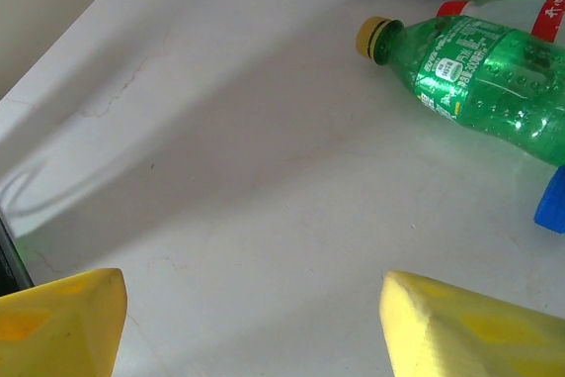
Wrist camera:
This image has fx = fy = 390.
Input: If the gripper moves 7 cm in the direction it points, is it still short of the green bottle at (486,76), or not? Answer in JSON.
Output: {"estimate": true}
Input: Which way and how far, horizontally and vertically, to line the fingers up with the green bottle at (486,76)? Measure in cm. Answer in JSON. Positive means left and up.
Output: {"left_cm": -12.5, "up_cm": 1.5}
